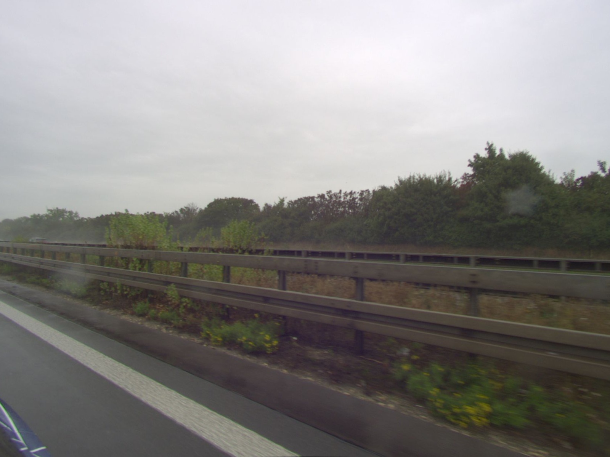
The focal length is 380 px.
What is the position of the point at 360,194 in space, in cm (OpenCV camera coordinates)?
(565, -339, 3886)

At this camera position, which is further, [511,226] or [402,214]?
[402,214]

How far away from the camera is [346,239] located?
35.2m

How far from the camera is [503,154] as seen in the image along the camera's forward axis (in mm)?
27035

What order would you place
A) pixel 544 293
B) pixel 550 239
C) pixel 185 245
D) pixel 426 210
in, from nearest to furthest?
1. pixel 544 293
2. pixel 185 245
3. pixel 550 239
4. pixel 426 210

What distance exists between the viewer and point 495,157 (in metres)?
27.9

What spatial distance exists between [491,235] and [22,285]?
25.7 metres

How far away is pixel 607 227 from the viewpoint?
22.4 metres

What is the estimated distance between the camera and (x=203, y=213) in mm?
52378

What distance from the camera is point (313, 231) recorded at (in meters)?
37.8

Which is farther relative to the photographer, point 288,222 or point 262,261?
point 288,222

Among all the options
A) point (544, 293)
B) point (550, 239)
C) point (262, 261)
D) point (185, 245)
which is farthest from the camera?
point (550, 239)

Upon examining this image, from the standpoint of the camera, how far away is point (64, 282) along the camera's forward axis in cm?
1173

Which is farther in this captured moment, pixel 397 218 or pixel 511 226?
pixel 397 218

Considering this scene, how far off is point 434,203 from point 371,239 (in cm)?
626

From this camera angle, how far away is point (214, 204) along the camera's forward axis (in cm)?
4980

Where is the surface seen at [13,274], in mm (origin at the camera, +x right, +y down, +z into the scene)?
(-11127, 1709, 14649)

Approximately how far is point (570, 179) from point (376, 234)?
14650mm

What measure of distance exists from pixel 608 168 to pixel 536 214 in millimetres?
5480

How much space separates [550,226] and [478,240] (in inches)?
174

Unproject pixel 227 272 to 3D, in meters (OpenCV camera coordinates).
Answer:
(-1.65, 0.91, 8.08)

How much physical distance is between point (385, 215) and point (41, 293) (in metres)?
25.6

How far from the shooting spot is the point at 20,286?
11.8 m
